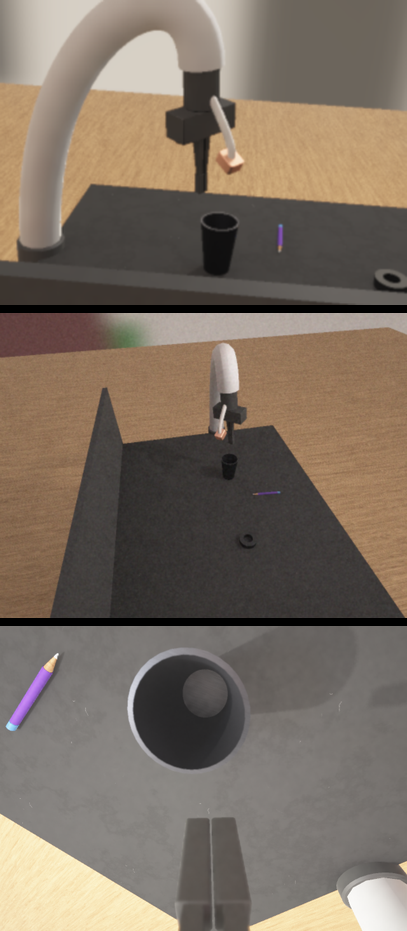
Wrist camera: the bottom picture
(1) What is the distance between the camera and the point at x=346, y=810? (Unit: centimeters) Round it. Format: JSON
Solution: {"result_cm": 26}
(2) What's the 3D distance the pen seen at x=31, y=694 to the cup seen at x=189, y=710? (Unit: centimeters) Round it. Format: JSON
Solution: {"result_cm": 16}
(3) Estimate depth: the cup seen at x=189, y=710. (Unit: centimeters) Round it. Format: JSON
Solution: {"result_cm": 22}
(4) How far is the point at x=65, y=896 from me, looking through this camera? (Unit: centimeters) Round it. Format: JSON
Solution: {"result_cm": 190}
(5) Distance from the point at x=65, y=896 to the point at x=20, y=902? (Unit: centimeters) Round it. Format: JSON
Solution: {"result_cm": 55}
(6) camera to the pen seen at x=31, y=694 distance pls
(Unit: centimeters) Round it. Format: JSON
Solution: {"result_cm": 22}
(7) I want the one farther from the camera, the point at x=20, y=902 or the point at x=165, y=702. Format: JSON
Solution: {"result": "point at x=20, y=902"}
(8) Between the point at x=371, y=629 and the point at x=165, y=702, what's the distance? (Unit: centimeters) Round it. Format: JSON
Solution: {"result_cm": 18}
